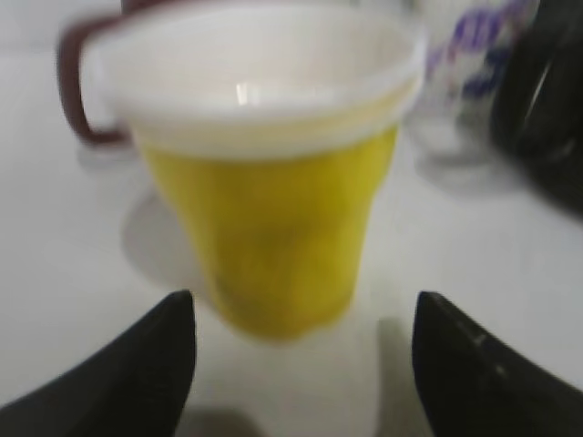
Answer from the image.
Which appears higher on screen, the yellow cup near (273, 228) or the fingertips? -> the yellow cup near (273, 228)
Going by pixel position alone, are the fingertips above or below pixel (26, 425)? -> above
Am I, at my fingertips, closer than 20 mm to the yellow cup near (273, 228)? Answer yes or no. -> no
